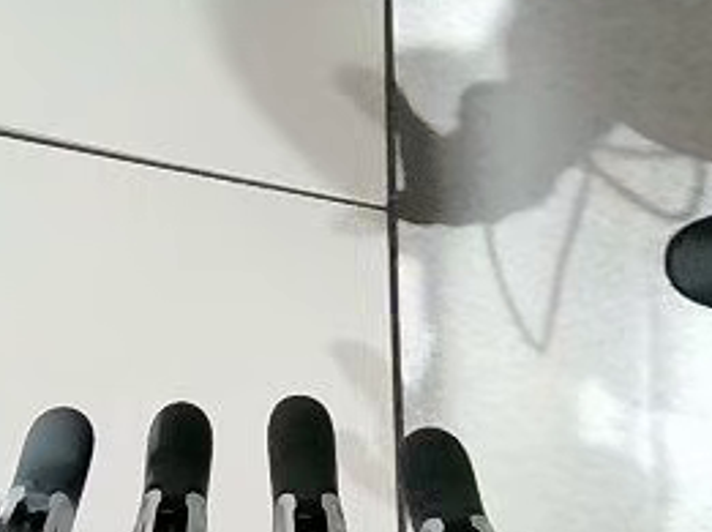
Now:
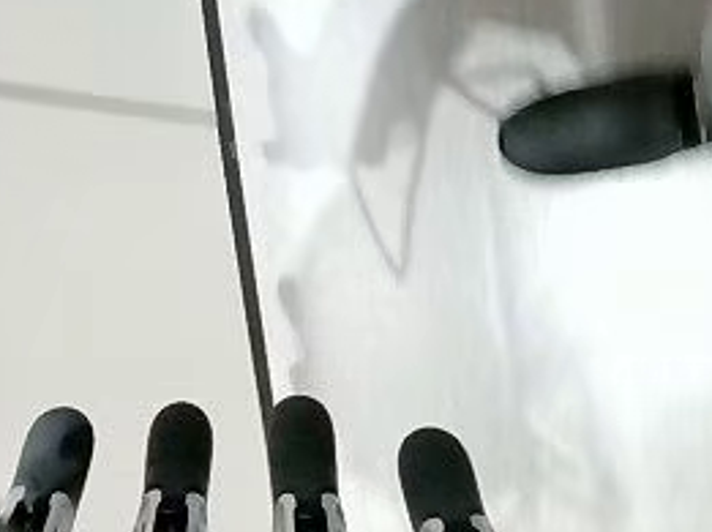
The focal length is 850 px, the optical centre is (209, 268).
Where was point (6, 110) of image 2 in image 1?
[215, 193]
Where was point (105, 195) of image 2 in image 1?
[280, 269]
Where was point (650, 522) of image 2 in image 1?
out of view
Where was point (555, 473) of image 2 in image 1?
out of view
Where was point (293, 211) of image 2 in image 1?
[442, 297]
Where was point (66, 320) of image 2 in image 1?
[238, 379]
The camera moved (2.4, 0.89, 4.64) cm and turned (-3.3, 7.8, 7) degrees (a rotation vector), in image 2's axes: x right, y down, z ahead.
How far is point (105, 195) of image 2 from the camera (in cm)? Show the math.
Same point in image 1: (280, 269)
Lens distortion: small
Corrected for the turn = (280, 269) rotated by (3.3, -7.8, -7) degrees = (161, 218)
Disparity in x = 161 - 105 = 56 px
Pixels from centre = 161 - 209 = -48 px
Depth = (focal length · move right - pixels from centre · move ahead) / disparity = (850 · 2.4 - (-48) · 4.64) / 56 = (2040 - (-222.72)) / 56 = 2262.72 / 56 = 40.4 cm
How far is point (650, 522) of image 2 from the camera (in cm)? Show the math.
Same point in image 1: out of view, so can't triangulate
Depth ≈ 54.0 cm
